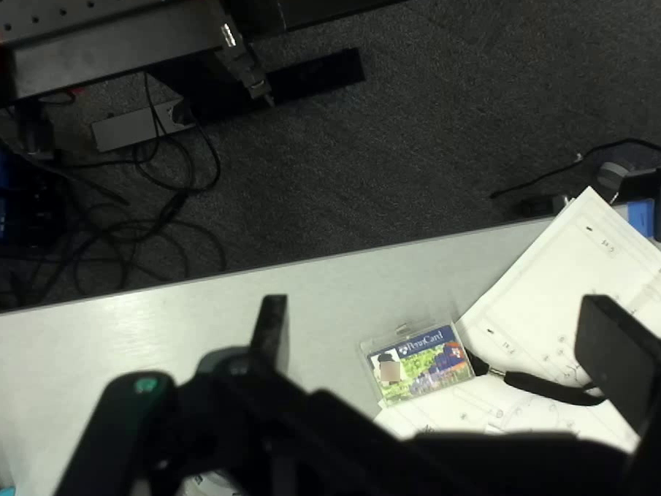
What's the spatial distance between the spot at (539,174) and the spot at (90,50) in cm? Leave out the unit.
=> 100.3
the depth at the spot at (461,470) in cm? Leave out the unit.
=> 8.3
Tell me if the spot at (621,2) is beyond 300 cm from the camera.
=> No.
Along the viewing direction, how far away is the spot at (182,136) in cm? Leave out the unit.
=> 121.8
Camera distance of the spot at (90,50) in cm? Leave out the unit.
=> 47.5
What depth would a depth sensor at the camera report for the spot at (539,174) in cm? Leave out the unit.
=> 120.8
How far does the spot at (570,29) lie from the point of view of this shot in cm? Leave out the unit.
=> 117.4
